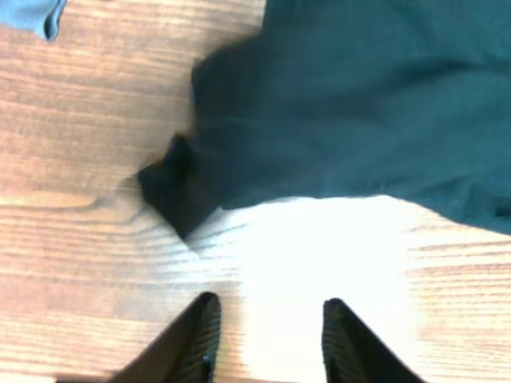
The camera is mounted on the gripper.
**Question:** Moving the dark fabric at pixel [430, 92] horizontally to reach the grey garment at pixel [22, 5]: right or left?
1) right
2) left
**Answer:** 2

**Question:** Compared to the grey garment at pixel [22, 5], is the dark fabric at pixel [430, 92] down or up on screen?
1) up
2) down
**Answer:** 2

